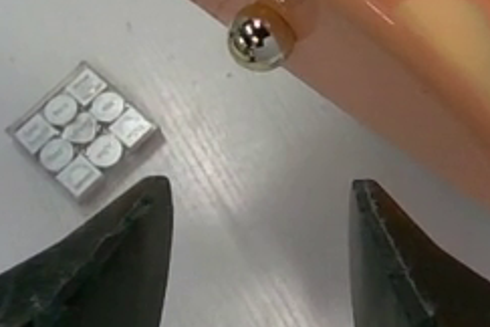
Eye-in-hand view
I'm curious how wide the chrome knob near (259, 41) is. 2.2 cm
